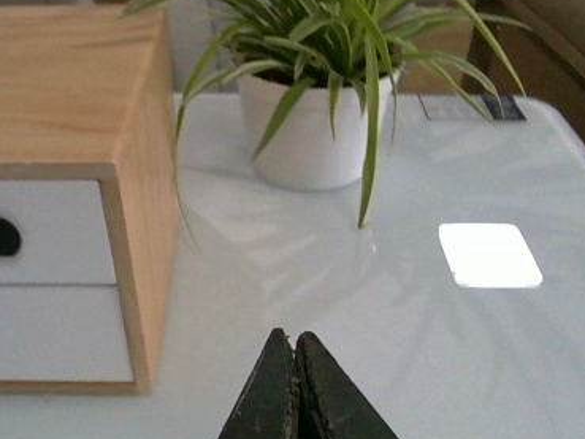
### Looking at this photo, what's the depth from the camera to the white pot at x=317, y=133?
0.621 meters

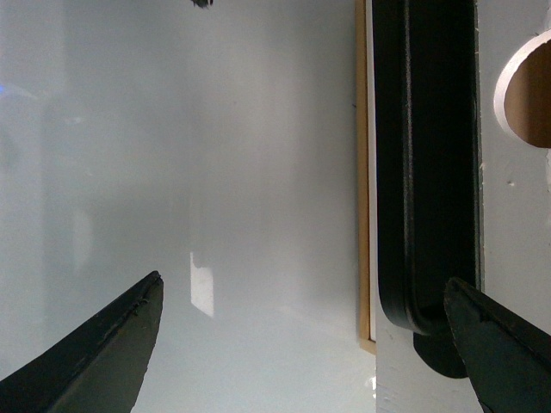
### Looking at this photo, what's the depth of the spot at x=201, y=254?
0.248 meters

